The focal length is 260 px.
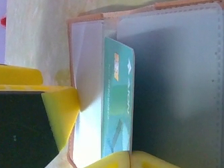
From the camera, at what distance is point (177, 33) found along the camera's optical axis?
0.301 ft

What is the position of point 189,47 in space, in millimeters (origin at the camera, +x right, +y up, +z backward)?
(26, 12, -87)

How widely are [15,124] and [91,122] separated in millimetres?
45

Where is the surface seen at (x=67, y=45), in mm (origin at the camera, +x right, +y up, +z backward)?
(-36, 32, -212)

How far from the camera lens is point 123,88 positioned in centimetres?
10.6

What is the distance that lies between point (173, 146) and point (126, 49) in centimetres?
4.1

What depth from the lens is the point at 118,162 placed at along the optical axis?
0.084m

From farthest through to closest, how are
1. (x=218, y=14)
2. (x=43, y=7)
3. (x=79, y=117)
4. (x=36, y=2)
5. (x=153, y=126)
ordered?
(x=36, y=2) → (x=43, y=7) → (x=79, y=117) → (x=153, y=126) → (x=218, y=14)

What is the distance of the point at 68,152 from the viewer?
0.206 m

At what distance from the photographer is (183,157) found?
9.4 cm

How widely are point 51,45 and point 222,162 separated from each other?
208mm

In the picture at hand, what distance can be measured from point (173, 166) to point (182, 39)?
0.042m

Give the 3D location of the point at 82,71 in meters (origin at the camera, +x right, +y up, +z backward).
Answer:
(-0.020, 0.009, -0.173)

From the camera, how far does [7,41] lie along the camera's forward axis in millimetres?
551

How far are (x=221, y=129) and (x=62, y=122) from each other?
0.306ft

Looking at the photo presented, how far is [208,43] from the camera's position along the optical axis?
0.262 ft

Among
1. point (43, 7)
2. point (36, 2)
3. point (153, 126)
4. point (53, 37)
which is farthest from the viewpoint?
point (36, 2)

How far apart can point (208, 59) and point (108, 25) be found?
7.2cm

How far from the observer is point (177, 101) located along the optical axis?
3.71 inches

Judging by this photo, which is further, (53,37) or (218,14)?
(53,37)

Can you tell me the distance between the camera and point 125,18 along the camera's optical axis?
12.4 centimetres

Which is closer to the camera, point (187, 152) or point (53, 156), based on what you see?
point (187, 152)

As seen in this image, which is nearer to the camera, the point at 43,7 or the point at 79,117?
the point at 79,117
